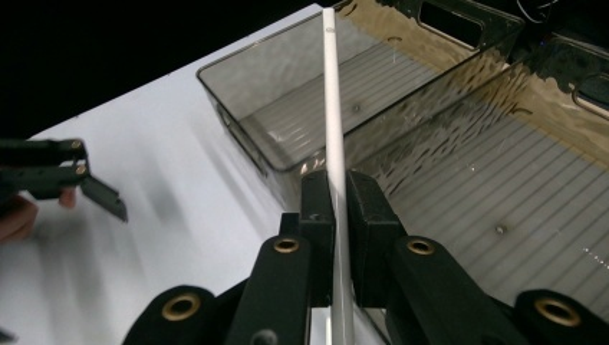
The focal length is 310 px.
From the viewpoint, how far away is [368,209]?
7.6cm

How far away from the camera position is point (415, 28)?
37.5 centimetres

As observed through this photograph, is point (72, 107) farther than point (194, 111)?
Yes

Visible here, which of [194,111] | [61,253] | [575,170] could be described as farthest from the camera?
[194,111]

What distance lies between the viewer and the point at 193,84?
40.9 centimetres

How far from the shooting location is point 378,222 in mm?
71

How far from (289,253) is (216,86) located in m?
0.280

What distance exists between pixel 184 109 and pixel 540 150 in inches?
14.79

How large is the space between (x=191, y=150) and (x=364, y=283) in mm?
300

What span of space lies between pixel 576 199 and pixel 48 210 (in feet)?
1.580

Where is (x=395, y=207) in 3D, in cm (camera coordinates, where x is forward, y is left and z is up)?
(26.3, -7.7, -3.0)

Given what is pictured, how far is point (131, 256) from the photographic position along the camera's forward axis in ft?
0.889

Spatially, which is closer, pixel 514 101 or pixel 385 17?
pixel 514 101

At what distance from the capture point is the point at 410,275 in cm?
6.0

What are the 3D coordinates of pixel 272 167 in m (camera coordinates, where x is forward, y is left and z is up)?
(0.210, 0.021, 0.003)

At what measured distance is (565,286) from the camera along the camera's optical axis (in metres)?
0.210

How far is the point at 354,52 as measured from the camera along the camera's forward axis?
15.26 inches

